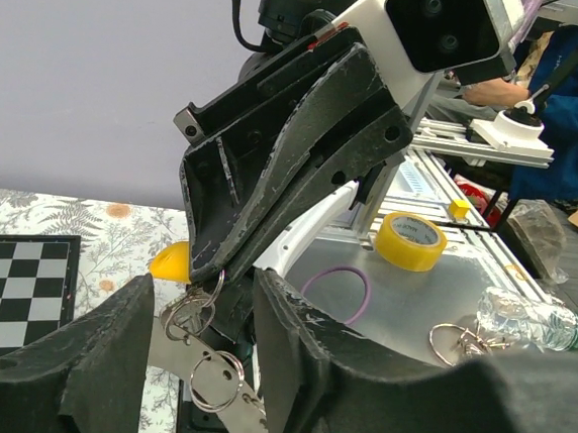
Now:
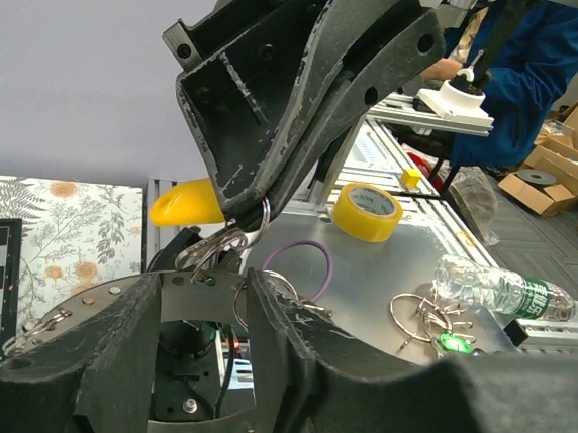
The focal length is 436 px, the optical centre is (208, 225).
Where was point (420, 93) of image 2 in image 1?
[474, 123]
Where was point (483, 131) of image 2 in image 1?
[542, 163]
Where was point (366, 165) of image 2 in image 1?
[412, 194]
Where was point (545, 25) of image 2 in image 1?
out of view
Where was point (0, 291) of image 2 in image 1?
[59, 299]
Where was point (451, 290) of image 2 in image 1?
[495, 322]
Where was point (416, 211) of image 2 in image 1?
[463, 242]
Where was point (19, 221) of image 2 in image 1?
[78, 238]
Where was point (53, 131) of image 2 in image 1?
[111, 158]
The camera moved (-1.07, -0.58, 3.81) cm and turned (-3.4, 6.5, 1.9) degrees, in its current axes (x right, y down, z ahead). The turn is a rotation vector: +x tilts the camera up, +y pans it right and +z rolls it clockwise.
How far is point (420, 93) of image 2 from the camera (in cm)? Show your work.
In image 1: (474, 123)
Lens distortion: small
Corrected for the turn = (474, 123) rotated by (3.4, -6.5, -1.9) degrees = (410, 95)
Disparity in x = 410 − 420 = -10 px
Pixels from centre = 410 − 208 = 202 px
Depth = (focal length × move right − pixels from centre × move ahead) ÷ disparity = (436 × (-1.07) − 202 × 3.81) ÷ (-10) = (-466.52 − 769.62) ÷ (-10) = -1236.14 ÷ (-10) = 123.6 cm
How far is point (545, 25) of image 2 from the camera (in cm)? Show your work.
In image 1: out of view, so can't triangulate
Estimated depth ≈ 110.5 cm
